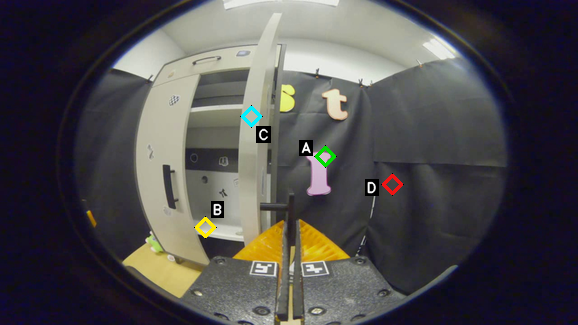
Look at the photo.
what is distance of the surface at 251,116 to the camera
Estimated at 10.4 centimetres.
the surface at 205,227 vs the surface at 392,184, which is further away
Looks like the surface at 392,184.
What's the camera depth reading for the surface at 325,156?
The camera is 92.1 centimetres from the surface at 325,156.
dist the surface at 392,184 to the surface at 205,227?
Just about 106.5 centimetres.
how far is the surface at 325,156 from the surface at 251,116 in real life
85.6 centimetres or so.
